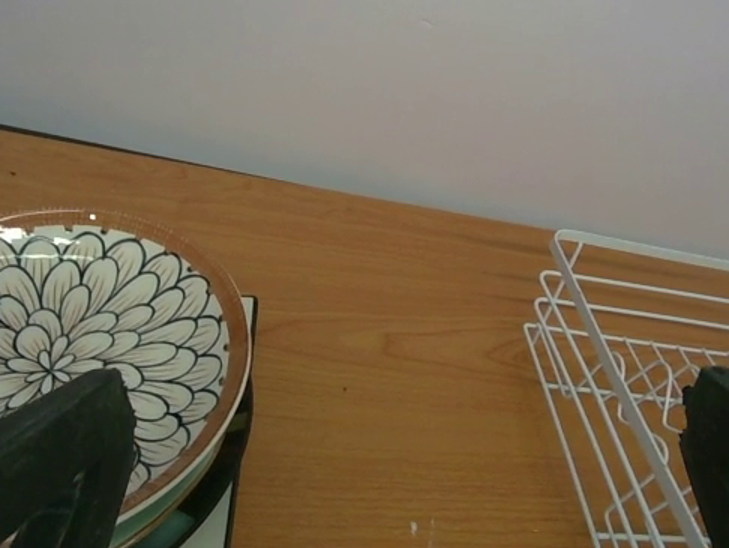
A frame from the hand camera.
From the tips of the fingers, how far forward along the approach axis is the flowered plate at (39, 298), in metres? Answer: 0.212 metres forward.
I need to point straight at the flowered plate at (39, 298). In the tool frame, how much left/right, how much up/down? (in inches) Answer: Go 8.5 inches to the left and 5.1 inches down.
